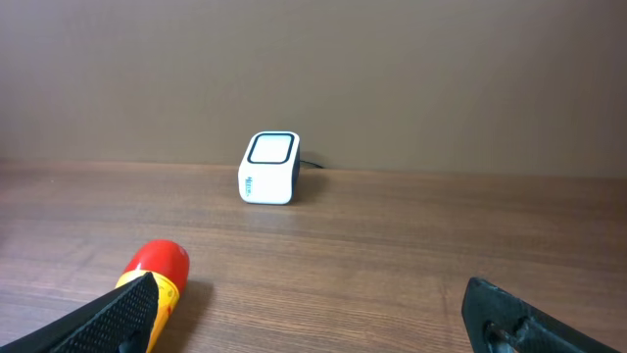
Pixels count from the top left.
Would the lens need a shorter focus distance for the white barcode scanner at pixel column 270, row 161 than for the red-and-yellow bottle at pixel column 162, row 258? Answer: no
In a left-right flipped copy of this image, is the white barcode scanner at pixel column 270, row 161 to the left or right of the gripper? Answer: right
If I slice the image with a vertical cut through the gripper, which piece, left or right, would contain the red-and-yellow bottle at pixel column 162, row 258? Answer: left
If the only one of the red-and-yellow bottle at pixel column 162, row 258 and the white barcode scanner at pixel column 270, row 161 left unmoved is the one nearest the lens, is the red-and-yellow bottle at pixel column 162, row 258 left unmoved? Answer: yes
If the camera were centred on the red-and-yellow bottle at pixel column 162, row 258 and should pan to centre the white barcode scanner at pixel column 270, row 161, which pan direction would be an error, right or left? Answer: left
